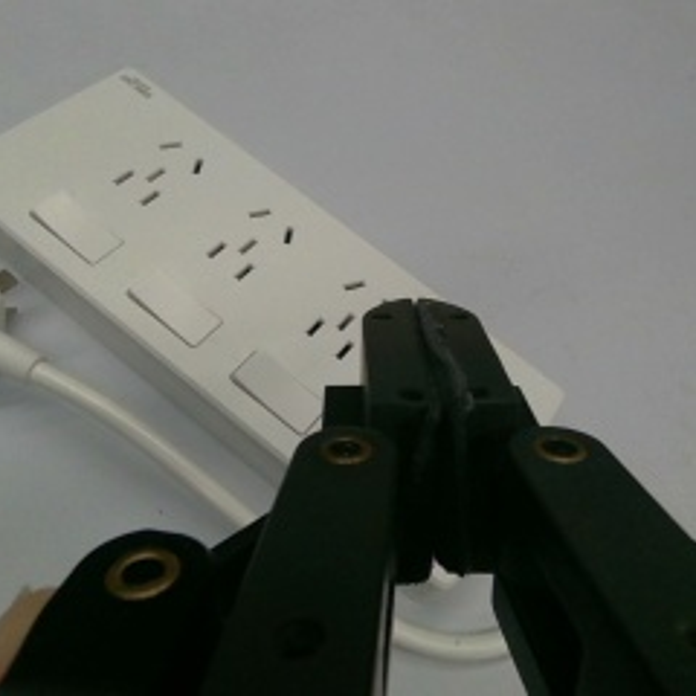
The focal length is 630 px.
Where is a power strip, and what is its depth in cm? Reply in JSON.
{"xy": [189, 256], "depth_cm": 21.3}
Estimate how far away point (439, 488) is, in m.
0.087
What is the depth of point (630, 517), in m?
0.065
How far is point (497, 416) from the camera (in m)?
0.083
